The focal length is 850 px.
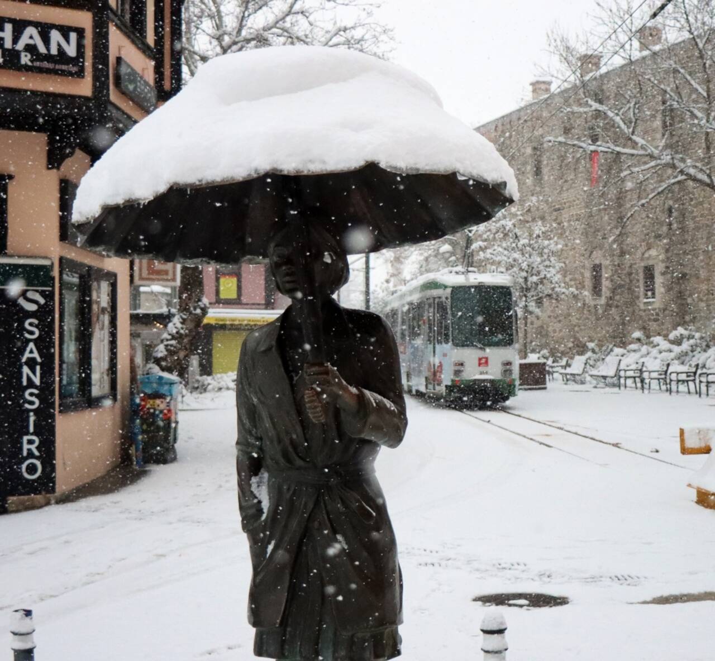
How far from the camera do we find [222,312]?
39.4 m

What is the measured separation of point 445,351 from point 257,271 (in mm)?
20030

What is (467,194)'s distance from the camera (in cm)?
337

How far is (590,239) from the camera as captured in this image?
38906 millimetres

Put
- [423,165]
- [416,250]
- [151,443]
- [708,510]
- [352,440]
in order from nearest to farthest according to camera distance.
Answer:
[423,165]
[352,440]
[708,510]
[151,443]
[416,250]

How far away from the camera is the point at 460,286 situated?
74.9 ft

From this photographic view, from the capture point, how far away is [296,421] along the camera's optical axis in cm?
290

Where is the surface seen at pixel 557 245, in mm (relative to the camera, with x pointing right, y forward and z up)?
(8737, 37094, 3703)

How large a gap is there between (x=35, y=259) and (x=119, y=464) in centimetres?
415

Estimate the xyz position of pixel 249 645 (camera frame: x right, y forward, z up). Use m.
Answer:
(-0.64, 5.06, -1.88)

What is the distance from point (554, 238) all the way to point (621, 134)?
5420 millimetres

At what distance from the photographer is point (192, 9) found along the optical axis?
19469 mm

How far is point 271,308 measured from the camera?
41750mm

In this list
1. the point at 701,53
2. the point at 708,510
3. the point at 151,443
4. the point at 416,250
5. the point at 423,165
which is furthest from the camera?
the point at 416,250

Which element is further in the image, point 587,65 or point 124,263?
point 587,65

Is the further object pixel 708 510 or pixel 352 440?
pixel 708 510

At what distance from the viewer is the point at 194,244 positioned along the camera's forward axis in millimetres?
3654

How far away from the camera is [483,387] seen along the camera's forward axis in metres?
22.4

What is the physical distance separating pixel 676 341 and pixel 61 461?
2774 centimetres

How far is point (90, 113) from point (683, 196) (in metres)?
29.0

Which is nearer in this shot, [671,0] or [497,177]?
[497,177]

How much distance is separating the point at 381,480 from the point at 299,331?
26.8 ft

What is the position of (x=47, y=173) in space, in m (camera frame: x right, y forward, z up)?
(-3.53, 9.63, 1.78)
